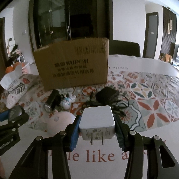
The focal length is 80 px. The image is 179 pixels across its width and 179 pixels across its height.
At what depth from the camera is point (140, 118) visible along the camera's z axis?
0.555 ft

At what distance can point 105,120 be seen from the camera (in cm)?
9.5

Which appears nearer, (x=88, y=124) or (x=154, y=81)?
(x=88, y=124)

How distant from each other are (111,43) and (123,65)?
1.413 ft

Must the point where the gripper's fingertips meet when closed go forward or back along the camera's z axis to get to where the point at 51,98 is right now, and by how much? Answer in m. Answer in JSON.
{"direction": "forward", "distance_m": 0.091}

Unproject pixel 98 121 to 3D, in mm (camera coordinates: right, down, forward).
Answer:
(10, 38, 96)

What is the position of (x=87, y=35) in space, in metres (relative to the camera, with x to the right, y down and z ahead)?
(-0.067, -1.000, 1.357)

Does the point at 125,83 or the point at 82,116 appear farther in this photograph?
the point at 125,83

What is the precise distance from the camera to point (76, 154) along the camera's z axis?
125 millimetres

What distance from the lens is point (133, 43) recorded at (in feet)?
2.200

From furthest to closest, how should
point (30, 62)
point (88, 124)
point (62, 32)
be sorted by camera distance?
point (30, 62) → point (62, 32) → point (88, 124)

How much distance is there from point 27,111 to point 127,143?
286 mm

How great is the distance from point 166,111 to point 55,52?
1.200ft

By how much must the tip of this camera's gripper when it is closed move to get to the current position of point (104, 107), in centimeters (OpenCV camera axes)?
(0.9, -1.9, -0.7)

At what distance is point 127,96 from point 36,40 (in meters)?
1.904

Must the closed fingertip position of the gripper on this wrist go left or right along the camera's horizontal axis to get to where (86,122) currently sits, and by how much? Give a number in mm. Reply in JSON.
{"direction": "left", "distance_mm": 18}

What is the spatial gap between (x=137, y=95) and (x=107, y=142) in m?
0.174

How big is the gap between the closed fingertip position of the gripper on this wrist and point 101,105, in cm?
6.9

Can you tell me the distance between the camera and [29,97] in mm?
276

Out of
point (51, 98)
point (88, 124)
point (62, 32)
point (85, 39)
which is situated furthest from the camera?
point (62, 32)

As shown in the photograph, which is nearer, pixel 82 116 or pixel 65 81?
pixel 82 116

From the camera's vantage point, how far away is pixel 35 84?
345 millimetres

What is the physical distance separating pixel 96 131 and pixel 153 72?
1.482 feet

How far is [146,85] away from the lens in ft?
0.892

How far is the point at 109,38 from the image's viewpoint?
1.192 meters

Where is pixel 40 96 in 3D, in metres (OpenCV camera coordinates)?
(-0.180, 0.023, 0.270)

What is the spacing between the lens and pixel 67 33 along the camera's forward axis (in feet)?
4.076
